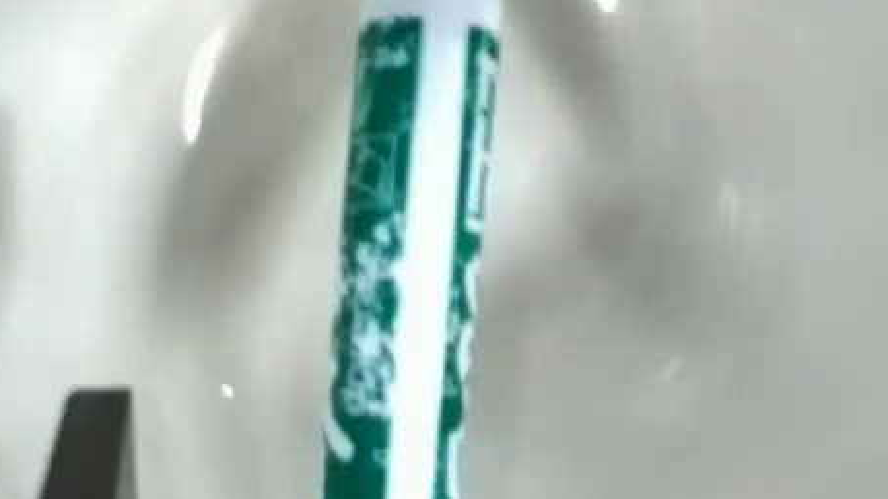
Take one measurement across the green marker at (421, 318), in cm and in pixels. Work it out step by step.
Real size ~ 1.6 cm
Opposite edges: (337, 310), (474, 323)
Size in pixels = sqrt((474 - 337)**2 + (323 - 310)**2) = 138 px
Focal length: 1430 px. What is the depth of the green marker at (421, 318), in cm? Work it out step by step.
Distance from the camera = focal length * real size / size in pixels = 1430 * 1.6 / 138 = 16.6 cm
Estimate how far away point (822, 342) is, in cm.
17.8
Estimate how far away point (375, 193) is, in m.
0.165
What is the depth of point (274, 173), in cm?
19.9
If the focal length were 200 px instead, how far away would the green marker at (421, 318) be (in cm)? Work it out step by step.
Distance from the camera = focal length * real size / size in pixels = 200 * 1.6 / 138 = 2.3 cm
